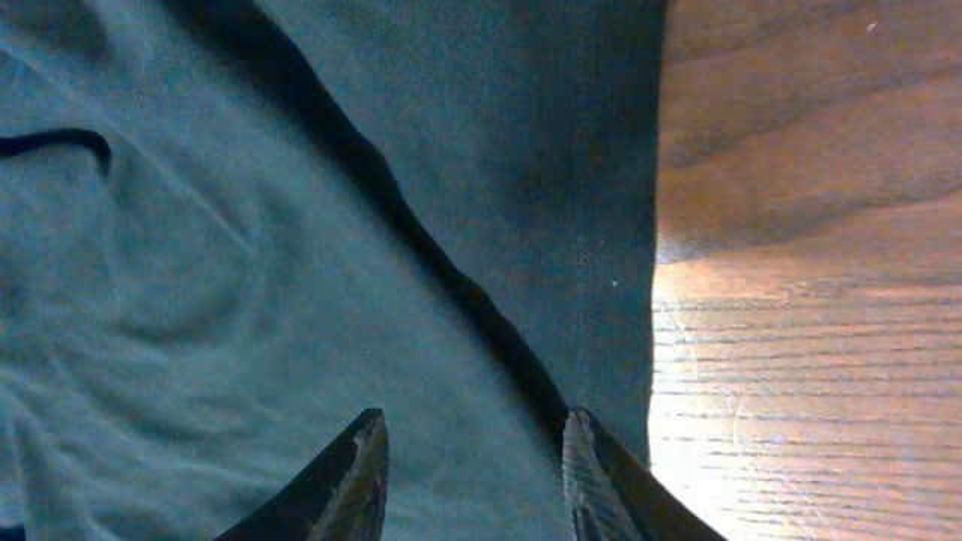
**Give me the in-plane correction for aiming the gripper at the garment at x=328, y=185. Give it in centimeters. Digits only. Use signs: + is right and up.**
-5, +3

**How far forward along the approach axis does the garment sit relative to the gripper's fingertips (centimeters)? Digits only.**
9

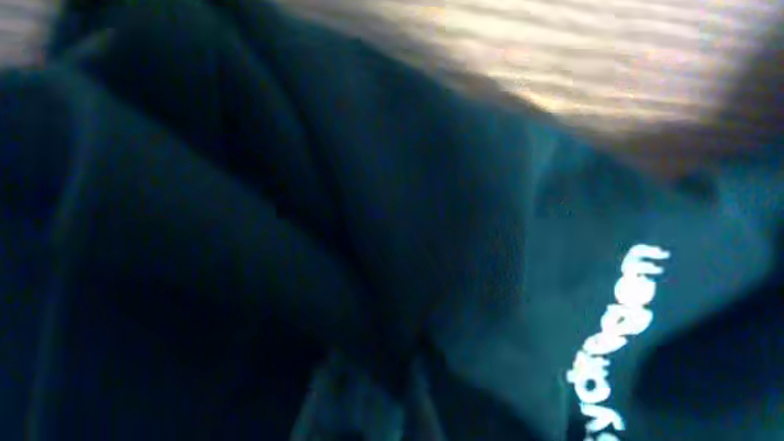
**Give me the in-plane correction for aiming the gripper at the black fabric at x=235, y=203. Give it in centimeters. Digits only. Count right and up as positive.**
-3, +3

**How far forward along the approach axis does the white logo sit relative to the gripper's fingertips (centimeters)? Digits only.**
3

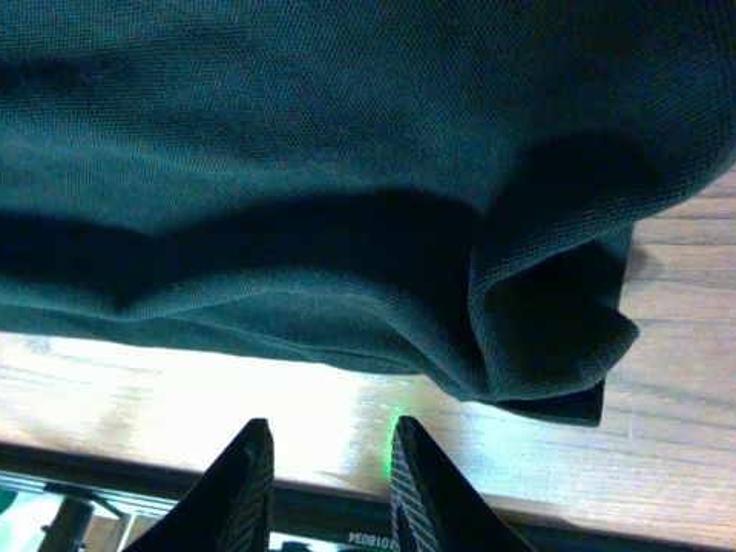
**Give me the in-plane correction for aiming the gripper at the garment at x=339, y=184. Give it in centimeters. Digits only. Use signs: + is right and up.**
+0, +4

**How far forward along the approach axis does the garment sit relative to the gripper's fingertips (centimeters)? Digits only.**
5

